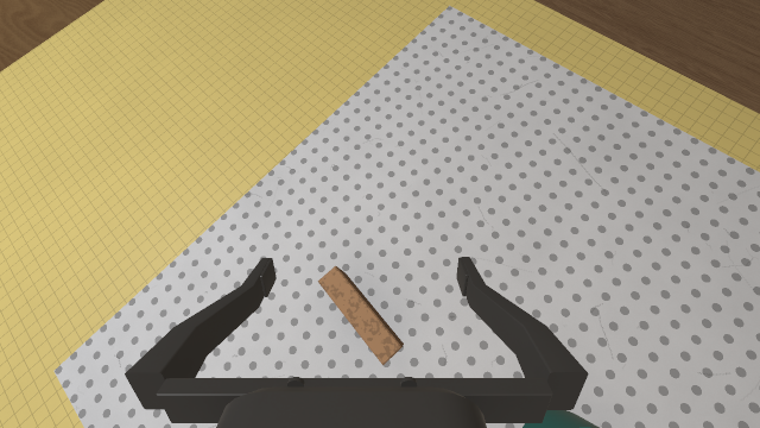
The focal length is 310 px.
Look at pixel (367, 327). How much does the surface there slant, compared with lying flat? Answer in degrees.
approx. 0°
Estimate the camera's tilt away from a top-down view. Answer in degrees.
approx. 20°
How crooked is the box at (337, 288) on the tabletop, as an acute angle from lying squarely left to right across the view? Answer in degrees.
approx. 49°
